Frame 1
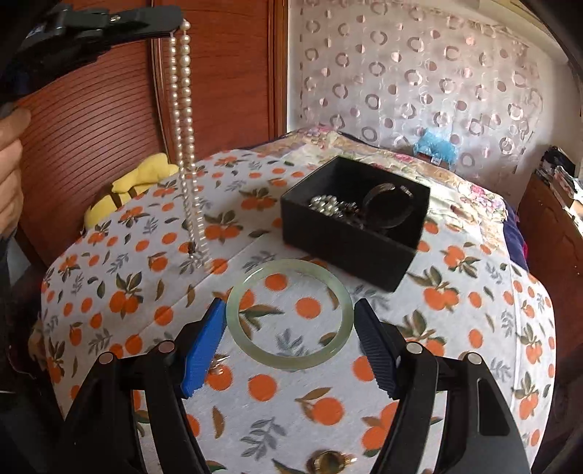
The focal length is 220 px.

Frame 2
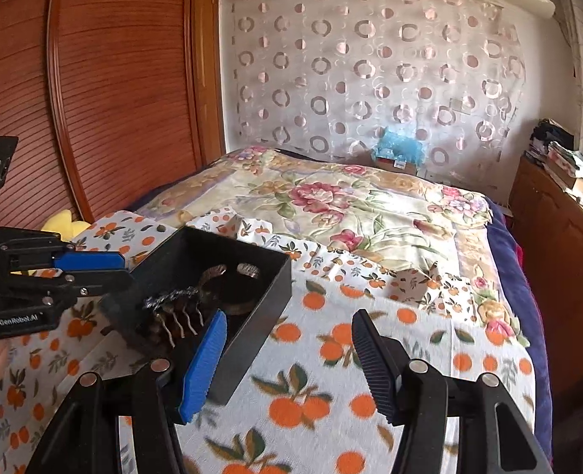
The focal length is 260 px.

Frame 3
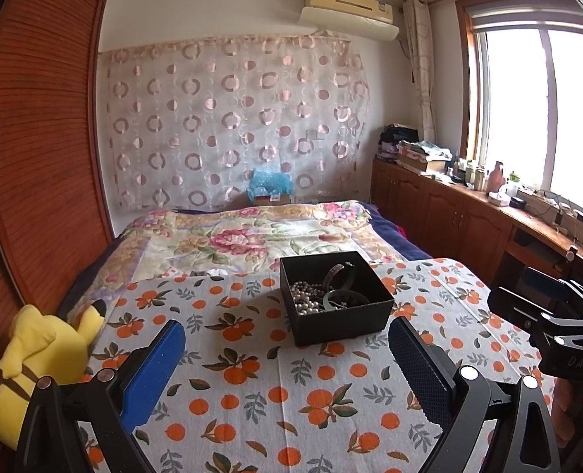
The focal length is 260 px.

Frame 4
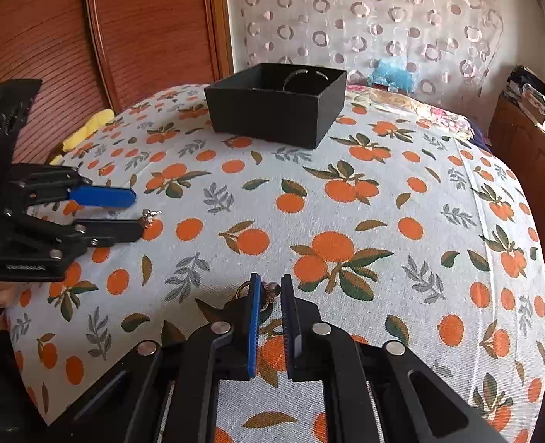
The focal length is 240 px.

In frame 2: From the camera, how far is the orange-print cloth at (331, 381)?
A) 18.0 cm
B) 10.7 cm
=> A) 18.0 cm
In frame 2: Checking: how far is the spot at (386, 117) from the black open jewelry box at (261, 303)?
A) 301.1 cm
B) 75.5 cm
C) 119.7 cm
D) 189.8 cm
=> D) 189.8 cm
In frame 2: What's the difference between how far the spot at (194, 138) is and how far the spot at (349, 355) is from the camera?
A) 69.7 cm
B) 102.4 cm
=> B) 102.4 cm
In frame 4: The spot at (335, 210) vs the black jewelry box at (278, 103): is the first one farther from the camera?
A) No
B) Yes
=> A) No
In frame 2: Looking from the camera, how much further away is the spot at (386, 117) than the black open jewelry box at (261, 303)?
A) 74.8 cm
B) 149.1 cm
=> B) 149.1 cm
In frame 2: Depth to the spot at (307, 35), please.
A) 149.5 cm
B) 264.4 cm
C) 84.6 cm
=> A) 149.5 cm
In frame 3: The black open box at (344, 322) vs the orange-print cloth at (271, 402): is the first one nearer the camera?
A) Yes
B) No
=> B) No
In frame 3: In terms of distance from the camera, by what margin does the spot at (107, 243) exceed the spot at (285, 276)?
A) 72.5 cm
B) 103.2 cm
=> A) 72.5 cm
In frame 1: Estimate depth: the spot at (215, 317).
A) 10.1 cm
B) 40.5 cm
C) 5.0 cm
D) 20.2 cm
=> A) 10.1 cm
